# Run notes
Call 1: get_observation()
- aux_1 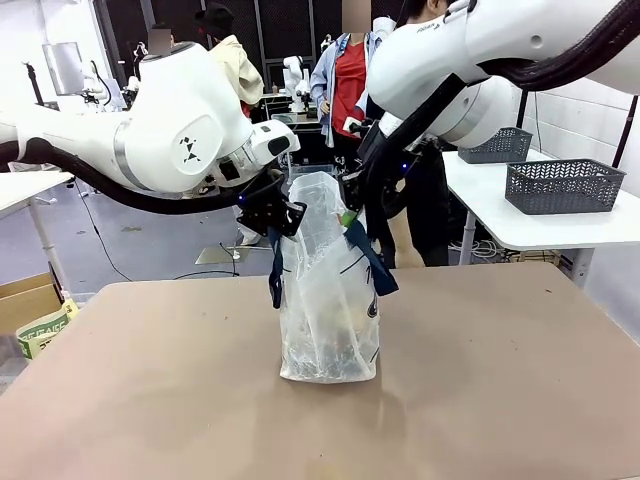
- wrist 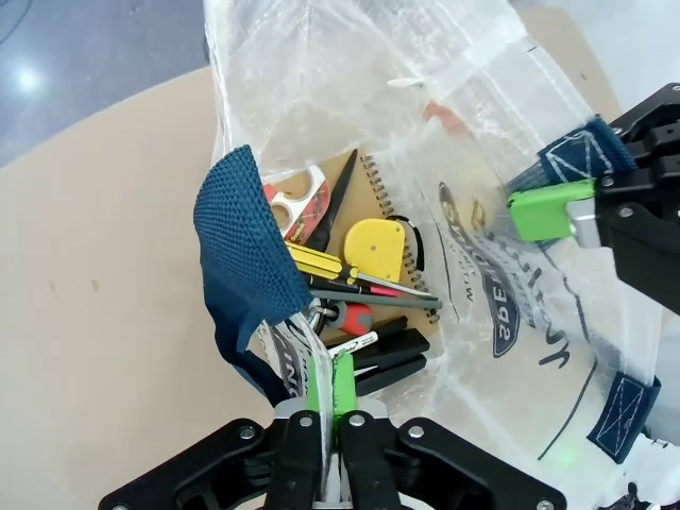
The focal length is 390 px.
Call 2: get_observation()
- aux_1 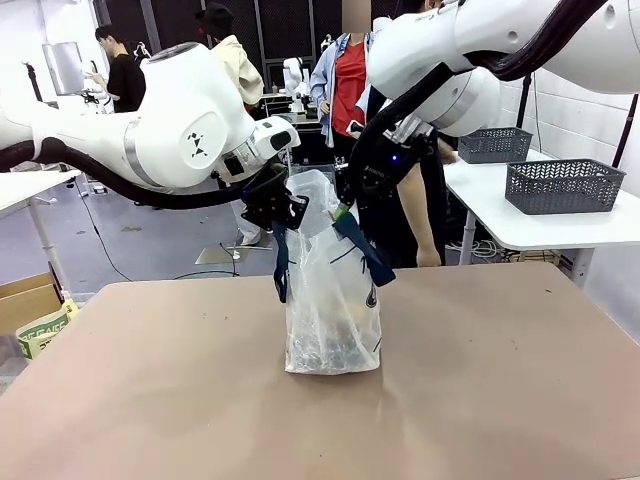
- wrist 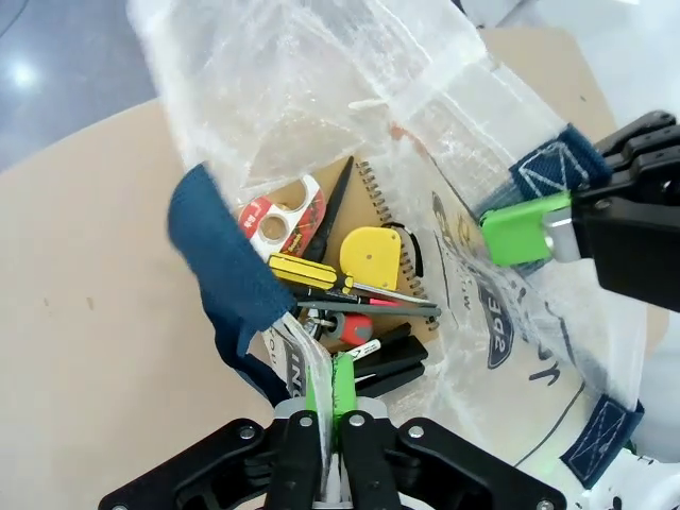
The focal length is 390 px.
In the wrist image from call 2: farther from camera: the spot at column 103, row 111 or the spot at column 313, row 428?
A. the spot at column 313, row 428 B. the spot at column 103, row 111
B. the spot at column 103, row 111
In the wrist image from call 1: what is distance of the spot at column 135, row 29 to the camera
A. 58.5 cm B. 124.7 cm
B. 124.7 cm
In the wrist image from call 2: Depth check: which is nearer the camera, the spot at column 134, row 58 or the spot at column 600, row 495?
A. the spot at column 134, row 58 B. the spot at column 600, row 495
B. the spot at column 600, row 495
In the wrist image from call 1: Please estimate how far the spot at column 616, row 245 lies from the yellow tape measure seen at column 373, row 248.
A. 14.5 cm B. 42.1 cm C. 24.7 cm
C. 24.7 cm
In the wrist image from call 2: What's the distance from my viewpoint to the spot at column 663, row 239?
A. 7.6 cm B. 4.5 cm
A. 7.6 cm
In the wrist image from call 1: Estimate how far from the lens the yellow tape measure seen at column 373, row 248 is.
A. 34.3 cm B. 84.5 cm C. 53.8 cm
A. 34.3 cm
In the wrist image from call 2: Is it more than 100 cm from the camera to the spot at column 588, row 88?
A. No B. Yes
A. No
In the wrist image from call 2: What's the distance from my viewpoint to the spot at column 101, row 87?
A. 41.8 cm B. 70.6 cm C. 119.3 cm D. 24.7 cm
C. 119.3 cm
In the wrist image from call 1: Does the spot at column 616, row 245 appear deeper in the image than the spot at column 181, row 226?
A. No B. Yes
A. No
